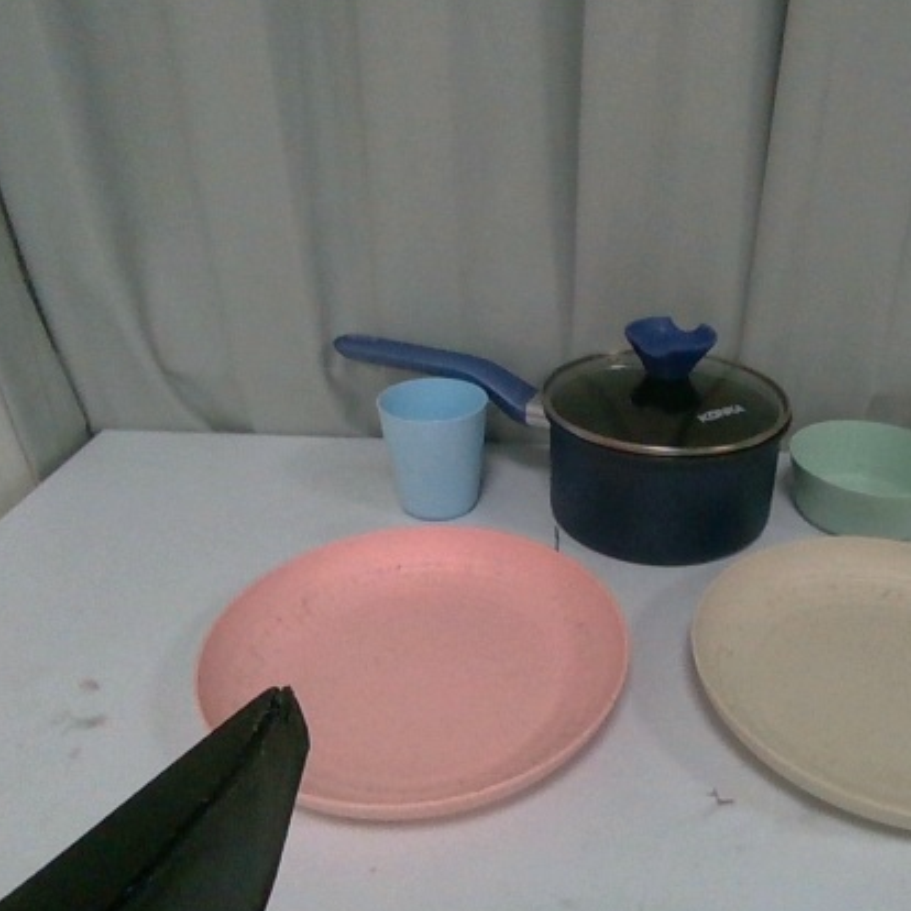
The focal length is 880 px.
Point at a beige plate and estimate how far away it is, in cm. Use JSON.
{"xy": [874, 665], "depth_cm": 49.1}
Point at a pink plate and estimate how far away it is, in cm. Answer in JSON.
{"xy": [454, 659], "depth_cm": 49.7}
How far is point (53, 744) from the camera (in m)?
0.442
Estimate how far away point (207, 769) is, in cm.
8.3
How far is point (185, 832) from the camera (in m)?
0.075
